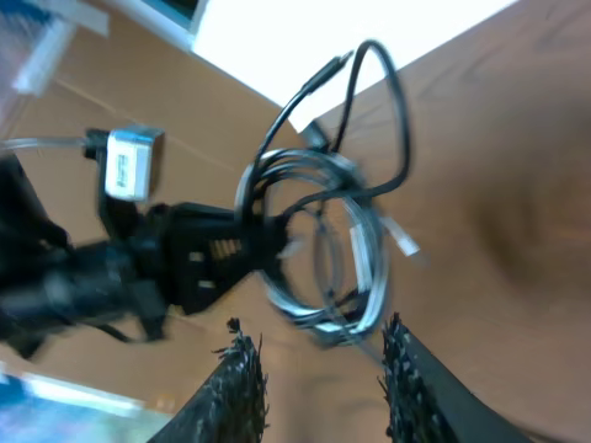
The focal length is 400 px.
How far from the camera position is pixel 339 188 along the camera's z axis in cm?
22.9

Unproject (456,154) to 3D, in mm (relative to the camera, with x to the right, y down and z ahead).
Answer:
(193, -81, 473)

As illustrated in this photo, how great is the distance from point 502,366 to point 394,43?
0.568 meters

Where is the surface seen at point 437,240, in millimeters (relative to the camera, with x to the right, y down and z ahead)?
(159, 21, 439)

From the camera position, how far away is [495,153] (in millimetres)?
415

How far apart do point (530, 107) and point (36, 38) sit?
0.953 m

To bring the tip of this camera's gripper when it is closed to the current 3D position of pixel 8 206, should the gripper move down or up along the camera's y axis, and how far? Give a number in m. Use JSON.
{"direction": "up", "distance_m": 0.044}

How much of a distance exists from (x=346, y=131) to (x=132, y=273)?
639 mm

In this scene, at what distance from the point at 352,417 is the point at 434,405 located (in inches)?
16.81

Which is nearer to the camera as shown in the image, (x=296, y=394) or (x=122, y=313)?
(x=122, y=313)

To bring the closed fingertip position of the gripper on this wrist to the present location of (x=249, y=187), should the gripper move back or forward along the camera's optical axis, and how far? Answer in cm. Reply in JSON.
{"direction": "forward", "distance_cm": 17.0}

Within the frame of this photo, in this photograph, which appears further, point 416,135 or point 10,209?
point 416,135

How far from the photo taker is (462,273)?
38.9 centimetres

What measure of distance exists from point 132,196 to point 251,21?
2.235 feet

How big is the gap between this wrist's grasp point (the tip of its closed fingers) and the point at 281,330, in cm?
61.8

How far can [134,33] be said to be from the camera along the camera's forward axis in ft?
3.050

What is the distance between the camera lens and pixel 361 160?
2.284 feet

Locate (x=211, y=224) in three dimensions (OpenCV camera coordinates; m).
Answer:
(-0.055, 0.002, 0.262)

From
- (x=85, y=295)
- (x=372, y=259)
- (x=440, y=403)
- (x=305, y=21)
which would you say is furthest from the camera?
(x=305, y=21)

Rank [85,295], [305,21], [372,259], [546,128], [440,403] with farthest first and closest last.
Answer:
[305,21] → [546,128] → [85,295] → [372,259] → [440,403]

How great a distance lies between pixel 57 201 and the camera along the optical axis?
858 millimetres

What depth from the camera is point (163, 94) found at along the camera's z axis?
0.947 meters

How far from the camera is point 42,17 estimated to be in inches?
33.95

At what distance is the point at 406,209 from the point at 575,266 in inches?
9.34

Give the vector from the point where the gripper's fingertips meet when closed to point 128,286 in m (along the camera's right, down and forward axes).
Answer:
(-0.100, 0.003, 0.140)

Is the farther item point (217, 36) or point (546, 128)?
point (217, 36)

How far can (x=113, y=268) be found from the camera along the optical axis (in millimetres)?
244
